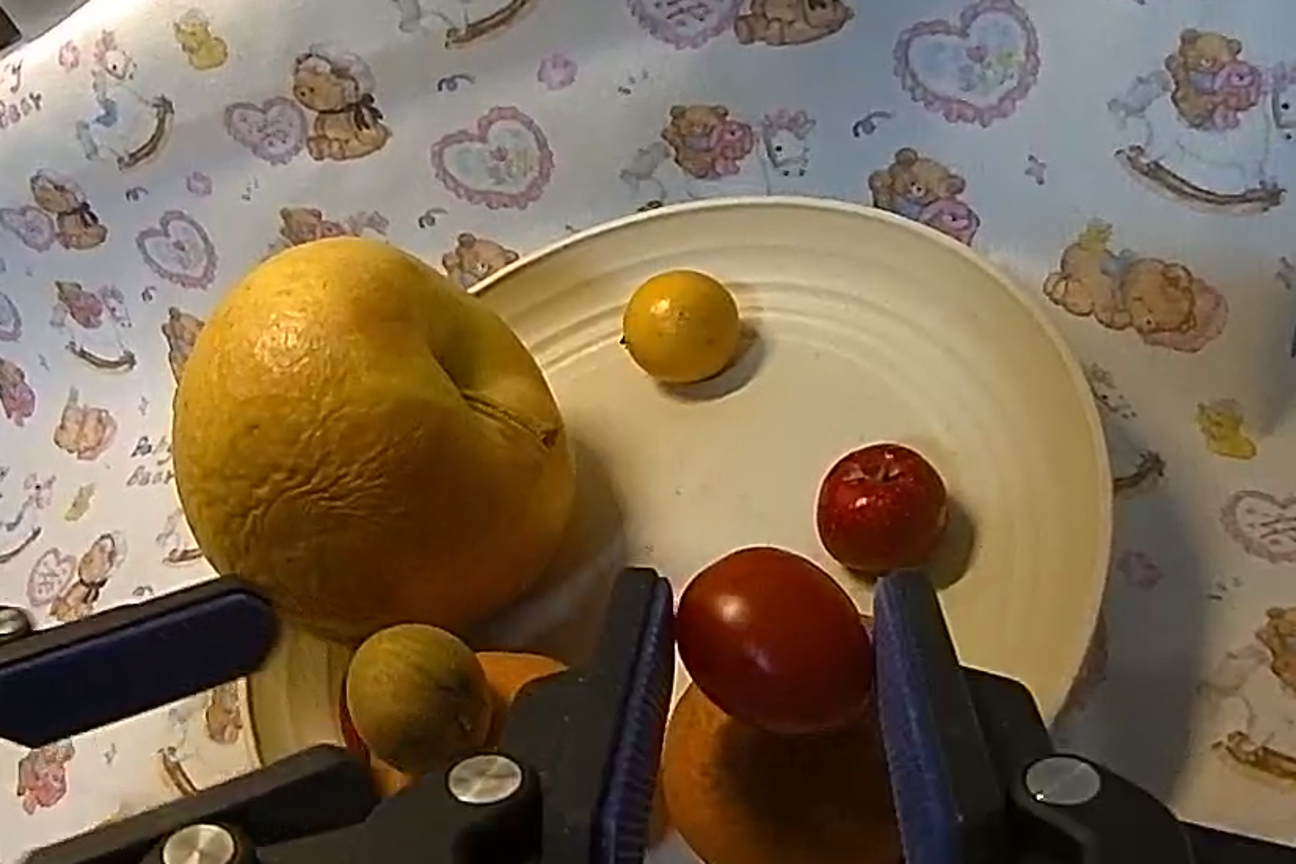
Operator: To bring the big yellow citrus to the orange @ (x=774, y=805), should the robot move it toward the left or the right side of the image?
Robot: right
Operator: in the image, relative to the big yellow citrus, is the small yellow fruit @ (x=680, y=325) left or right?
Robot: right
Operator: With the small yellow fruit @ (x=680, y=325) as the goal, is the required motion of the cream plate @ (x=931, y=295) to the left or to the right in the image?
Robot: left
